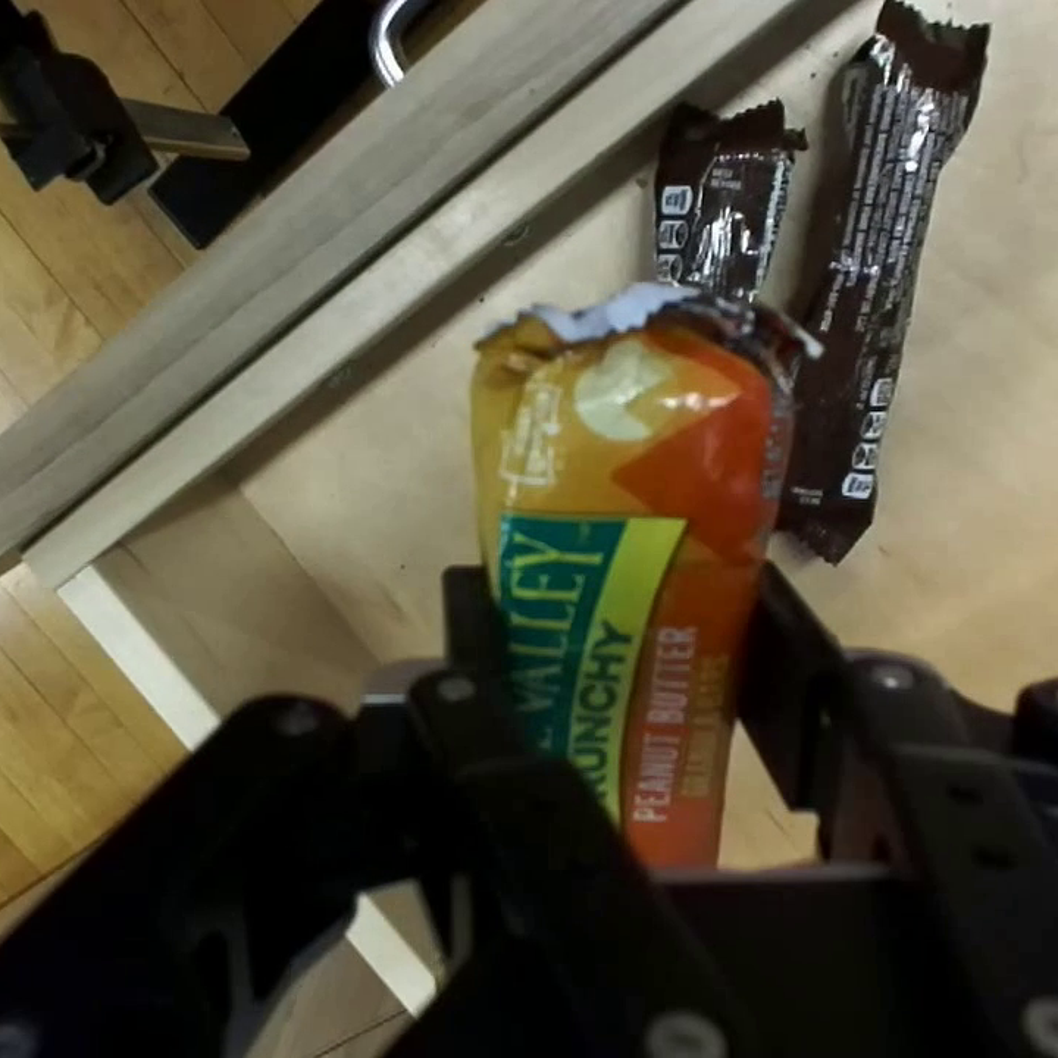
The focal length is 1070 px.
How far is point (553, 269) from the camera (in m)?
0.305
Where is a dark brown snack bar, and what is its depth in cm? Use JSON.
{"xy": [723, 171], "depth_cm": 26.8}
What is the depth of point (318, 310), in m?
0.228
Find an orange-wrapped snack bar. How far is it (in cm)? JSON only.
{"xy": [632, 394], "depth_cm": 13.4}
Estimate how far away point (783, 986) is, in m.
0.082
